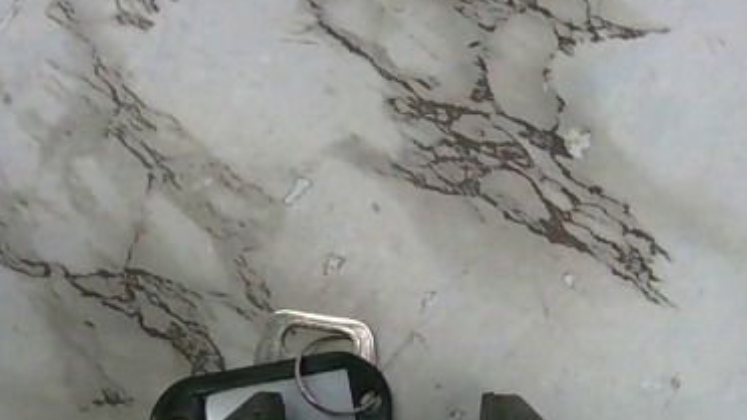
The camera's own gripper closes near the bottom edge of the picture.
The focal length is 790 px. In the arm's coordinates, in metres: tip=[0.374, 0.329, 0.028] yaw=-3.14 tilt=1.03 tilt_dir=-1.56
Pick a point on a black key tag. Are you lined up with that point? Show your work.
Black key tag: pixel (318, 412)
Where the gripper would land, going straight down: (382, 409)
Gap right in the image ≈ -0.013 m
Gap up in the image ≈ -0.001 m
Image right, in the arm's axes = (cos(yaw), sin(yaw)) = (cos(-3.14), sin(-3.14)) = (-1.000, -0.002)
Image up, in the arm's axes = (-sin(yaw), cos(yaw)) = (0.002, -1.000)
Move = gap right × image right + gap up × image up = -0.013 × (-1.000, -0.002) + (-0.001) × (0.002, -1.000) = (0.013, 0.001) m
Goal = tip + move = (0.374, 0.329) + (0.013, 0.001) = (0.387, 0.330) m
Distance to move = √(0.013² + 0.001²) = 0.013 m
Lined up (within 0.02 m)? 0.013 < 0.02, so yes
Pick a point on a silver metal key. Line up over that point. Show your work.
Silver metal key: pixel (324, 324)
Where the gripper would land, going straight down: (382, 409)
Gap right in the image ≈ -0.012 m
Gap up in the image ≈ 0.017 m
Image right, in the arm's axes = (cos(yaw), sin(yaw)) = (cos(-3.14), sin(-3.14)) = (-1.000, -0.002)
Image up, in the arm's axes = (-sin(yaw), cos(yaw)) = (0.002, -1.000)
Move = gap right × image right + gap up × image up = -0.012 × (-1.000, -0.002) + 0.017 × (0.002, -1.000) = (0.012, -0.017) m
Goal = tip + move = (0.374, 0.329) + (0.012, -0.017) = (0.386, 0.312) m
Distance to move = √(0.012² + (-0.017)²) = 0.021 m
Lined up before the move (within 0.02 m)? 0.021 ≥ 0.02, so no
